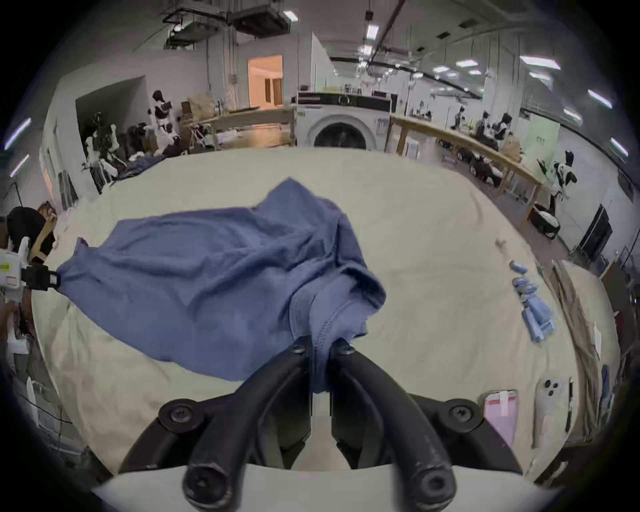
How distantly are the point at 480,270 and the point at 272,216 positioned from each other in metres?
0.405

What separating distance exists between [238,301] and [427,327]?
0.237 metres

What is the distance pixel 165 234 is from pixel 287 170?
37.8 cm

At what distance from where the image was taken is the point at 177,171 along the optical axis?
0.608 m

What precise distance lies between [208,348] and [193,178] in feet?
1.974

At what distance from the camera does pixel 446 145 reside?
4.309 metres

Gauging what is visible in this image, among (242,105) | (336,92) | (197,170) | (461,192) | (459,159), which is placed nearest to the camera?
(461,192)

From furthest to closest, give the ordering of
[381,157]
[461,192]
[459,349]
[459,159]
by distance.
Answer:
[459,159] → [381,157] → [461,192] → [459,349]

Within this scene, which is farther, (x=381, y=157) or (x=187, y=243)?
(x=381, y=157)

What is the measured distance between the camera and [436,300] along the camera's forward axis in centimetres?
23.8

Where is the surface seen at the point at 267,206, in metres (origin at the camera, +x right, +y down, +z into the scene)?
(-0.094, -0.090, 0.325)

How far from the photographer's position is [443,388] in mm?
155

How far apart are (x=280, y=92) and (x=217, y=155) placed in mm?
6040

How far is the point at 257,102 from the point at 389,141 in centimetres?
613.6

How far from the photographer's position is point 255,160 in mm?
621

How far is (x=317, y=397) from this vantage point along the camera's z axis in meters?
0.160

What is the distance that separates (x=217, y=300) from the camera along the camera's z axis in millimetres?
206

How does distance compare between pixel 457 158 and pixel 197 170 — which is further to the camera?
pixel 457 158

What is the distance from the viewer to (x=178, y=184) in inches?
19.51

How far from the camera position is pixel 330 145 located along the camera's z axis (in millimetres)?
1148

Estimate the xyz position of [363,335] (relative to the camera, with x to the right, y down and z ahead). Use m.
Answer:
(0.051, 0.092, 0.204)

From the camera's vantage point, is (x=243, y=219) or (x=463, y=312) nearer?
(x=463, y=312)

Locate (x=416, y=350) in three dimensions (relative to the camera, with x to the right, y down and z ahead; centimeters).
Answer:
(11.7, 11.4, 19.2)
